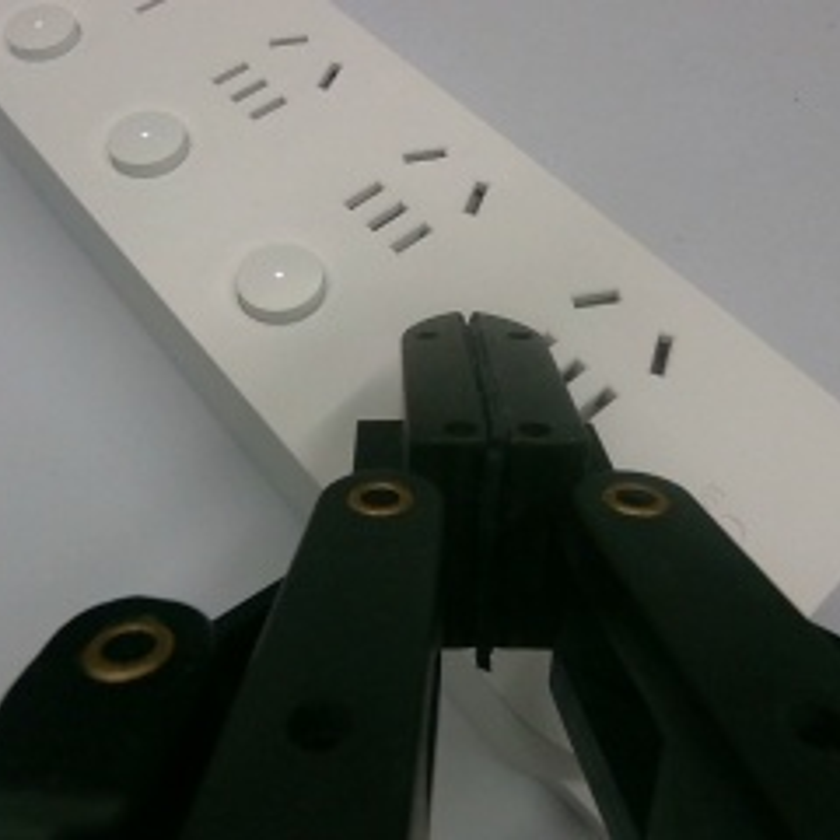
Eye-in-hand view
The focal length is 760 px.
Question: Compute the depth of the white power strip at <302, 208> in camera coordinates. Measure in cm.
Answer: 13.3

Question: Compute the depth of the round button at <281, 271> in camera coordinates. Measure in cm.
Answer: 12.5

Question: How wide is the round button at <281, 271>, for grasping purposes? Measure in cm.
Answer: 1.4

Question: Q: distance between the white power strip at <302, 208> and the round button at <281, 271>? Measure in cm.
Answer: 1.5

